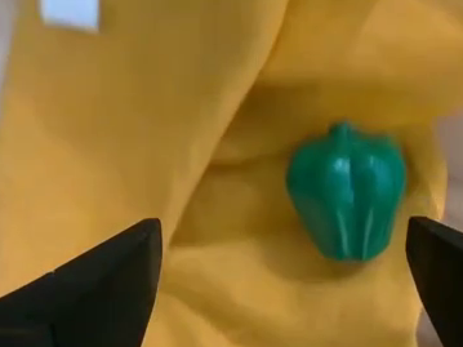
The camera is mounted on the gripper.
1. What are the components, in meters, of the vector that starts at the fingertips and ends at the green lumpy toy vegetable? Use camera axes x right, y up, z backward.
(0.026, 0.016, -0.051)
